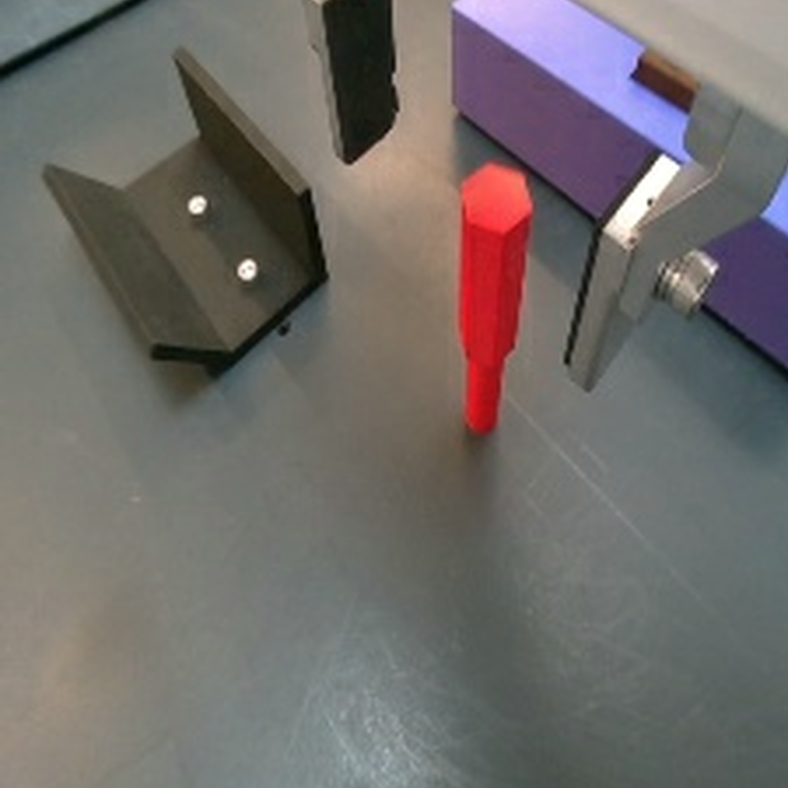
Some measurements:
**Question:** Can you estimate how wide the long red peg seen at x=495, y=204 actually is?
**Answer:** Approximately 20 millimeters.

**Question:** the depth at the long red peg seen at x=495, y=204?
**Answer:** Around 165 millimeters.

